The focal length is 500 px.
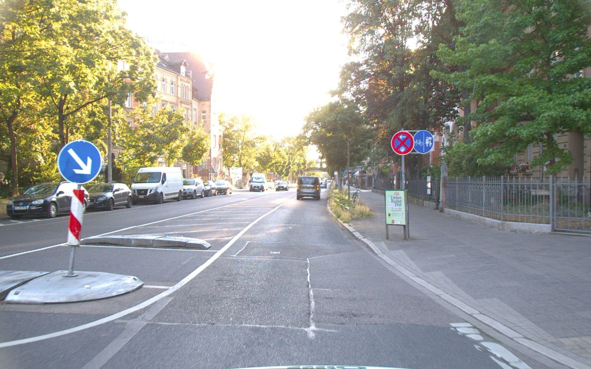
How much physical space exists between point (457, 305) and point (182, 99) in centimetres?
6992

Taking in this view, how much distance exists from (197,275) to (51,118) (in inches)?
1053

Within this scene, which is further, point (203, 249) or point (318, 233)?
point (318, 233)

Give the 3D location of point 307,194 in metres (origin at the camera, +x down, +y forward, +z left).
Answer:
(0.96, 39.90, -0.55)

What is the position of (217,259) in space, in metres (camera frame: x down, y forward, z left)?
(1.55, 10.37, 1.74)

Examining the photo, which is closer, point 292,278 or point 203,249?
point 292,278

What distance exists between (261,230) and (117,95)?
52.6ft

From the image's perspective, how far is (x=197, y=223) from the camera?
59.4ft

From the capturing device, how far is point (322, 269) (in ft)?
31.5

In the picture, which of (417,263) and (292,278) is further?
(417,263)

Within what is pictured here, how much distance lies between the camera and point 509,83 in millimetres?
15618

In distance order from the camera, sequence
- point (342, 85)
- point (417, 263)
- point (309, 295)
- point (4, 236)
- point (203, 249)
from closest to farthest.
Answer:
point (309, 295) < point (417, 263) < point (203, 249) < point (4, 236) < point (342, 85)

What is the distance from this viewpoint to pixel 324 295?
24.1ft

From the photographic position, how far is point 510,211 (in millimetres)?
17026

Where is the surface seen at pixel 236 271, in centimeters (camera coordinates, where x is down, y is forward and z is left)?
(156, 907, 116)

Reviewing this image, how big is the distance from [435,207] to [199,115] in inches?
2457

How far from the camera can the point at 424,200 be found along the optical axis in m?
25.8

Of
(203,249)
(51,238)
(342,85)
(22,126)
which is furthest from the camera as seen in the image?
(22,126)

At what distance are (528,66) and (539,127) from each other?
233 cm

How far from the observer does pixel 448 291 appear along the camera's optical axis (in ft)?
25.0

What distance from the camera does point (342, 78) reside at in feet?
96.9

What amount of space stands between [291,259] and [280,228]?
20.6 ft

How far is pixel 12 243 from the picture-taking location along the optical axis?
12.9 metres
